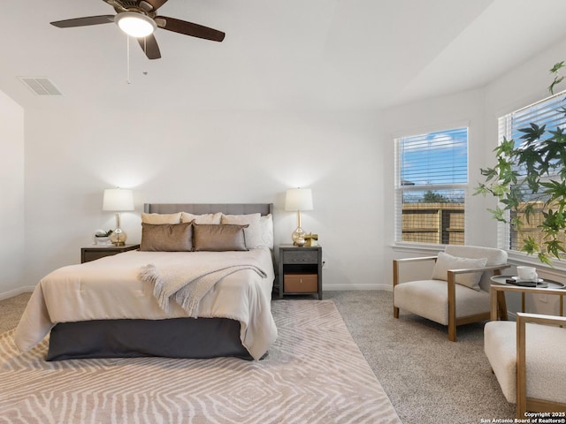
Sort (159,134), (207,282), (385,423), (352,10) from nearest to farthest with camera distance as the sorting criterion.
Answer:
1. (385,423)
2. (207,282)
3. (352,10)
4. (159,134)

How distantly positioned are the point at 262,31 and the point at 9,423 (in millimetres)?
3618

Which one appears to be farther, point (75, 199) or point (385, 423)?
point (75, 199)

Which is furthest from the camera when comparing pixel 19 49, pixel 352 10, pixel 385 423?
pixel 19 49

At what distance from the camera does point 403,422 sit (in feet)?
6.00

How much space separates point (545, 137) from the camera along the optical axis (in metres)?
3.12

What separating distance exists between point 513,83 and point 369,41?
1613 mm

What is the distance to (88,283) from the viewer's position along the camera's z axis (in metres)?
2.56

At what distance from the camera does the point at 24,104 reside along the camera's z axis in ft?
15.8

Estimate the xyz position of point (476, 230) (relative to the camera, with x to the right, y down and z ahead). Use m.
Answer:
(2.40, 0.24, 4.09)

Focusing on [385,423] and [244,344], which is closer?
[385,423]

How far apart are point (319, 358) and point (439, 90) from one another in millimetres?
3516

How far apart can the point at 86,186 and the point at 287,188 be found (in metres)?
3.01

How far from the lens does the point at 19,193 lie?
15.8 feet

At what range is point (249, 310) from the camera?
2.53 meters

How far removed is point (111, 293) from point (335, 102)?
12.1 ft

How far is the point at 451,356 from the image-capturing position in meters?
2.65

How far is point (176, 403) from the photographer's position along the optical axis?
6.63 ft

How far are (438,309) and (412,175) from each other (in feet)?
7.21

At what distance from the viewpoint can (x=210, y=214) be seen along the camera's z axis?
472cm

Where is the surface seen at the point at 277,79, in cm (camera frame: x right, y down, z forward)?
(-7, -168, 419)

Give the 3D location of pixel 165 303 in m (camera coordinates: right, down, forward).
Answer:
(-0.88, 0.68, 2.46)

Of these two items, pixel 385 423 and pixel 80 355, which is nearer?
pixel 385 423
